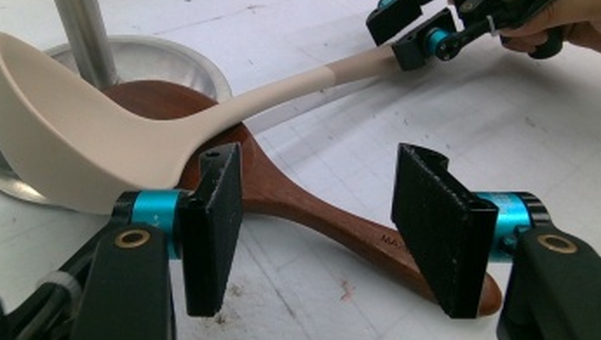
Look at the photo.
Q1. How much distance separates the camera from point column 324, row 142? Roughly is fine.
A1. 232 millimeters.

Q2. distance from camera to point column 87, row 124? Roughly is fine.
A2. 158 millimeters.

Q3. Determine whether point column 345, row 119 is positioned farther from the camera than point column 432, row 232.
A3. Yes.

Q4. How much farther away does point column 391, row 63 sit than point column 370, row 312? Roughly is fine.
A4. 99 millimeters.

